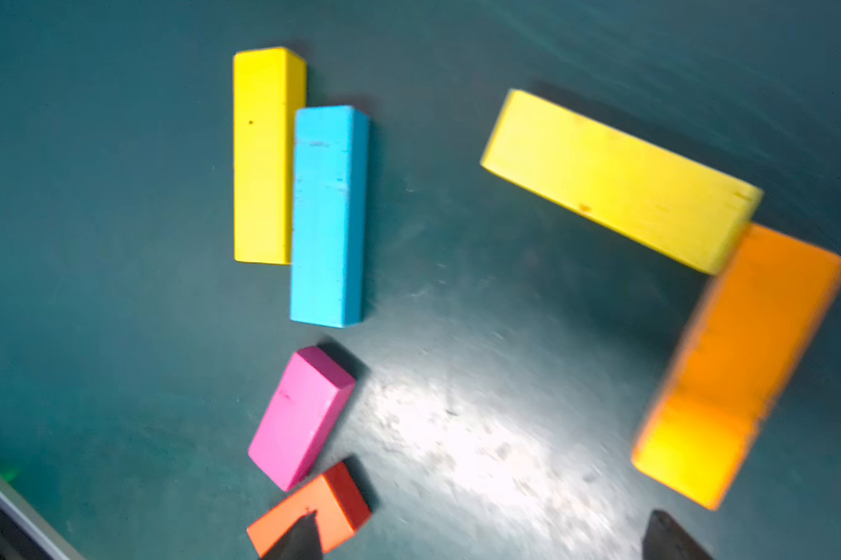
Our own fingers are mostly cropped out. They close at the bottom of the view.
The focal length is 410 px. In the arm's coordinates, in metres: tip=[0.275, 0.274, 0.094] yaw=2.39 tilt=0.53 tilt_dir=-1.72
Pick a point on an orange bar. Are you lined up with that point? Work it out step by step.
Orange bar: pixel (738, 365)
Where the gripper would land: (535, 442)
Error right in the picture ≈ 0.069 m
Error up in the picture ≈ 0.036 m
Picture right, in the arm's axes = (cos(yaw), sin(yaw)) = (cos(2.39), sin(2.39)) = (-0.731, 0.683)
Picture up, in the arm's axes = (-sin(yaw), cos(yaw)) = (-0.683, -0.731)
Move = error right × picture right + error up × picture up = 0.069 × (-0.731, 0.683) + 0.036 × (-0.683, -0.731) = (-0.075, 0.021) m
New position = tip + move = (0.275, 0.274) + (-0.075, 0.021) = (0.200, 0.295) m
Length of the move = √((-0.075)² + 0.021²) = 0.078 m
Lined up (within 0.02 m)? 0.078 ≥ 0.02, so no
